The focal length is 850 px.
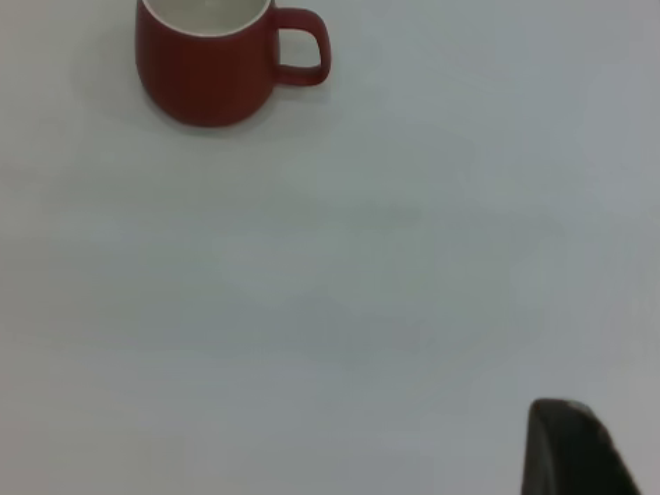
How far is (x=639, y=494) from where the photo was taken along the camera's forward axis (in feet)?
1.520

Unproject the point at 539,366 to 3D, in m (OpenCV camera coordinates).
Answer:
(0.122, 0.069, 0.503)

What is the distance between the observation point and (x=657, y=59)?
0.630 metres

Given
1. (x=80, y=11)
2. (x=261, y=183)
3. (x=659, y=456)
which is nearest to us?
(x=659, y=456)

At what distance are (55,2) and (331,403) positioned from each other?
349 millimetres

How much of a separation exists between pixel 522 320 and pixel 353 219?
0.120 meters

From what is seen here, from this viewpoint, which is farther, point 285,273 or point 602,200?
point 602,200

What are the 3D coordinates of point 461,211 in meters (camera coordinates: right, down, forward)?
(0.085, -0.024, 0.550)

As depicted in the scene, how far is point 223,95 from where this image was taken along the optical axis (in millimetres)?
526

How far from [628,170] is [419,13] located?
0.189 m

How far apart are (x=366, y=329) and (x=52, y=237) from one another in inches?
7.76

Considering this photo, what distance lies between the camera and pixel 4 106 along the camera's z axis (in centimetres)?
55.3

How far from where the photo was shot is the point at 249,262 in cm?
51.6

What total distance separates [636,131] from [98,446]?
40.9 cm

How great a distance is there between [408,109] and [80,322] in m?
0.260

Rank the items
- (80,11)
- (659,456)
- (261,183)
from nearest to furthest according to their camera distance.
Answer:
1. (659,456)
2. (261,183)
3. (80,11)

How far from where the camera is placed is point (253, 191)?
54.1cm

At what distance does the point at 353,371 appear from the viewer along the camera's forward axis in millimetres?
490

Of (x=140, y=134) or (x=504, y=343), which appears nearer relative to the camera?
(x=504, y=343)

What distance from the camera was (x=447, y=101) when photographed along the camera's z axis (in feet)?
1.941

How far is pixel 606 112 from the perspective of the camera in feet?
1.971

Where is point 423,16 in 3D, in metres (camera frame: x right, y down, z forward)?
(0.069, -0.172, 0.628)
